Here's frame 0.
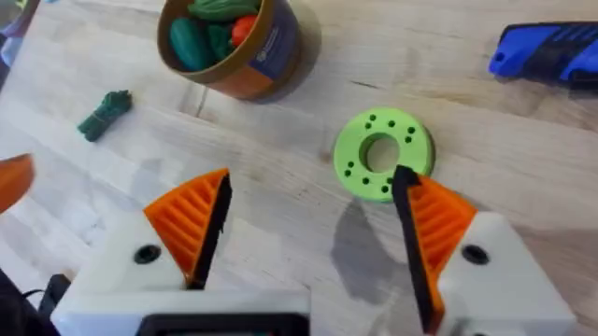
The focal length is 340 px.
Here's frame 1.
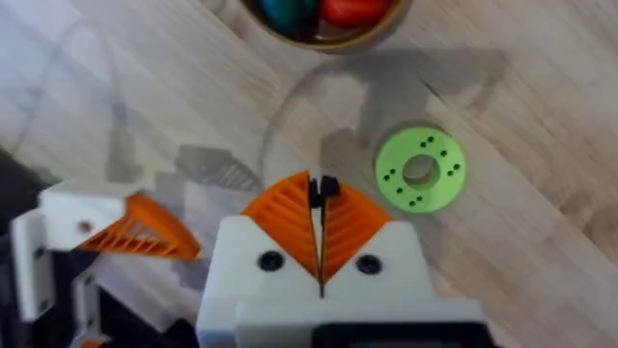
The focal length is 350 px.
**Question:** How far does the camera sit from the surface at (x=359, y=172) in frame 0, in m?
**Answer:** Roughly 0.315 meters.

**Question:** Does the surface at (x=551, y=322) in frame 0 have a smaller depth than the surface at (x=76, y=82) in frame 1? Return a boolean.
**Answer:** True

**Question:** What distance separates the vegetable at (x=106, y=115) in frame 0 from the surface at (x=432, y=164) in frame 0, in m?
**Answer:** Roughly 0.470 meters.

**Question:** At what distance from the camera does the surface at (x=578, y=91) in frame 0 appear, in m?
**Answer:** Roughly 0.249 meters.

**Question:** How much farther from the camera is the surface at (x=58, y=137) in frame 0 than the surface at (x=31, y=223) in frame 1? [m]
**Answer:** 0.381 meters.

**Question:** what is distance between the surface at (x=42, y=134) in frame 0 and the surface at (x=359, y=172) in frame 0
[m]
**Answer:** Roughly 0.615 meters.

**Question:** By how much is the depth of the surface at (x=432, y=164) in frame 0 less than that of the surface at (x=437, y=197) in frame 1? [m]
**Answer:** 0.056 meters.

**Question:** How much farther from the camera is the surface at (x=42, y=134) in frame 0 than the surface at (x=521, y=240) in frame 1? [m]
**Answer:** 0.243 meters.

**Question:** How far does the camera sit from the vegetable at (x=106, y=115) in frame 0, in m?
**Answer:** Roughly 0.516 meters.

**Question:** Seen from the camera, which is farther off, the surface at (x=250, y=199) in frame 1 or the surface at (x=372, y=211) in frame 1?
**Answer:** The surface at (x=250, y=199) in frame 1.

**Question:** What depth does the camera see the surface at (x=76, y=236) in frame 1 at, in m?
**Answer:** Roughly 0.228 meters.

